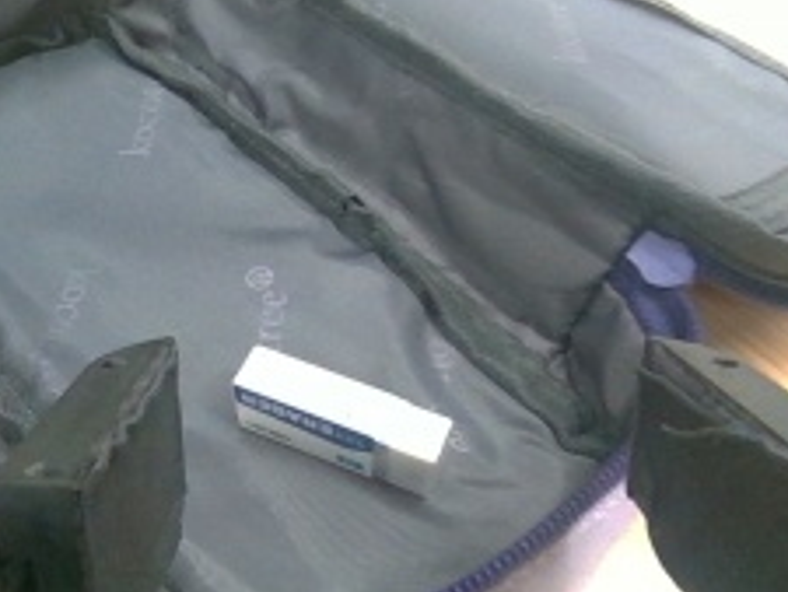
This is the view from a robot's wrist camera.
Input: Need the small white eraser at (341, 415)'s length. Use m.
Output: 0.043m
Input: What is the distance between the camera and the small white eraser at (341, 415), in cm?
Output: 14.7cm
